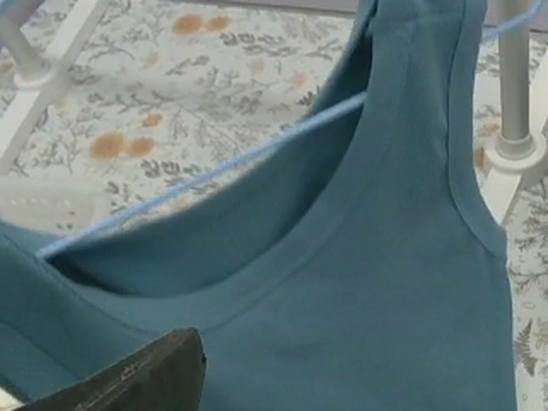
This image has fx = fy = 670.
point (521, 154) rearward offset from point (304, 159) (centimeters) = 24.6
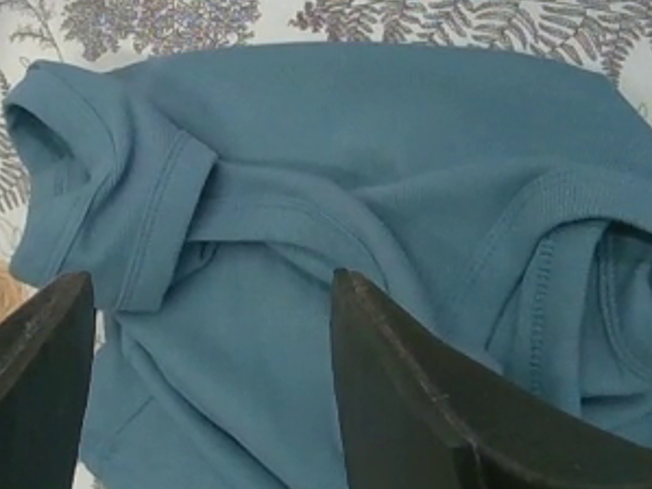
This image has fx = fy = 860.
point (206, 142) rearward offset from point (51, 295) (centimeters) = 24.6
